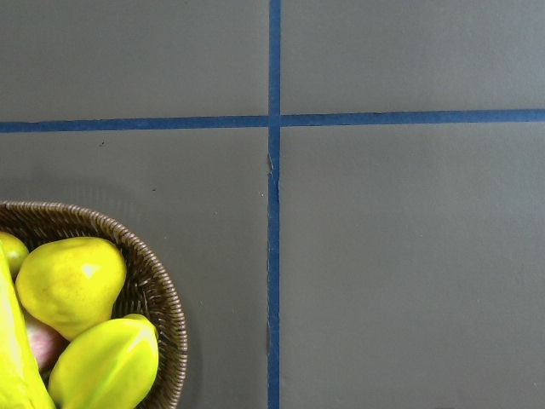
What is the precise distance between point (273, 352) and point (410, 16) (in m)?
0.312

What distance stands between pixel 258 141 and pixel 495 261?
224 mm

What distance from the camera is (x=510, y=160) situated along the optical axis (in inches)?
12.78

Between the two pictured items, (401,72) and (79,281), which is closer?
(79,281)

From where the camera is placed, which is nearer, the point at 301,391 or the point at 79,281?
the point at 79,281

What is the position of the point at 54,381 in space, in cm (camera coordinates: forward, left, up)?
(29.6, 16.5, -13.5)

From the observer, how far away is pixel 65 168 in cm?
36.6

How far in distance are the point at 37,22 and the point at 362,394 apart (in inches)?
17.70

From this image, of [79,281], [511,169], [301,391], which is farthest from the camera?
[301,391]

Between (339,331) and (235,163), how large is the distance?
0.567ft

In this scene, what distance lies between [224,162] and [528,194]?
0.257 metres

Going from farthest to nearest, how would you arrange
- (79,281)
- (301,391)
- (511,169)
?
(301,391), (511,169), (79,281)

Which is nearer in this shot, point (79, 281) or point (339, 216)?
point (79, 281)

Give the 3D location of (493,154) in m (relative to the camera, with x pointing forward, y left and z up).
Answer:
(0.326, -0.182, 0.040)

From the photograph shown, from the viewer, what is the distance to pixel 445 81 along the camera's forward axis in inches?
12.95

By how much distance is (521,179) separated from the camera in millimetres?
324

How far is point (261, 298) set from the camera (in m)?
0.349

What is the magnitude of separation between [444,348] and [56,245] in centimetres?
32.5

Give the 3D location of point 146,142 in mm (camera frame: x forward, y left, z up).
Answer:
(358, 115, 55)

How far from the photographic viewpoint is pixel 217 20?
34.9 cm

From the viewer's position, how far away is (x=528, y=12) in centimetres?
32.1

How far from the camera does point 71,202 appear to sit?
366 millimetres

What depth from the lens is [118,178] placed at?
0.361 m
